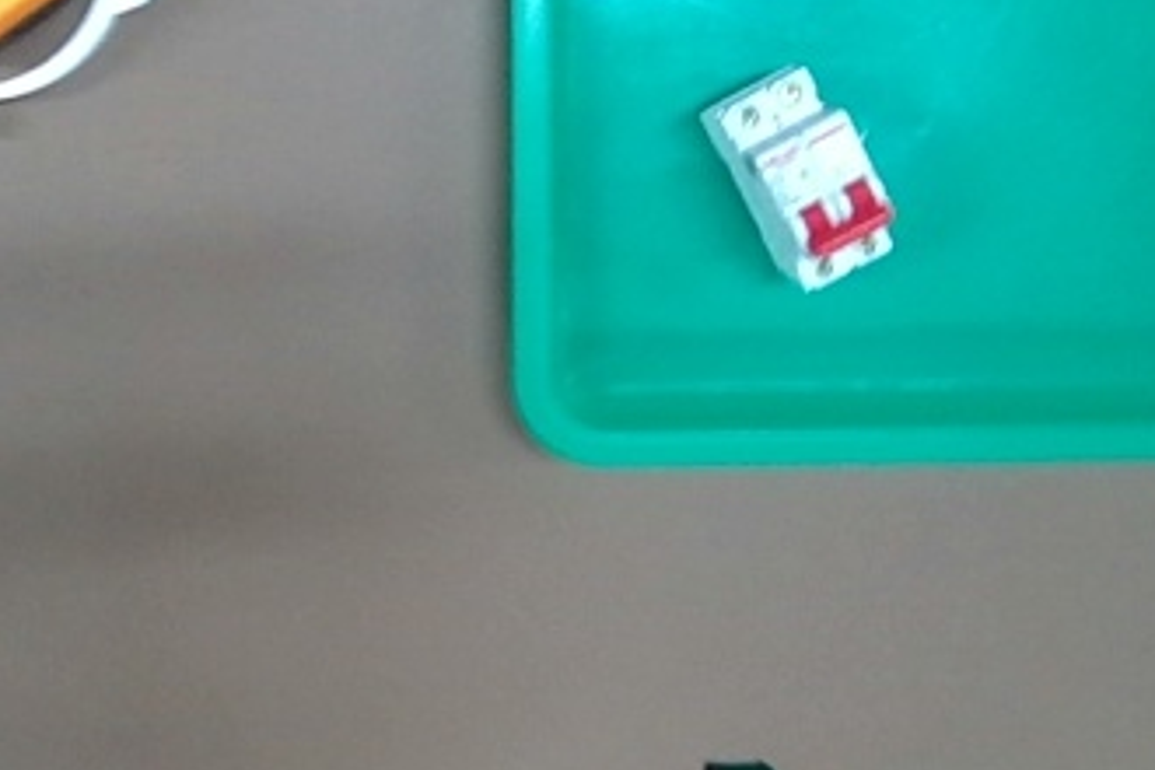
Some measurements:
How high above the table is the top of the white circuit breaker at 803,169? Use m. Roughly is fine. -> It reaches 0.07 m.
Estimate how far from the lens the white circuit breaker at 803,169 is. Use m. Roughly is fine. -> It's about 0.48 m away.
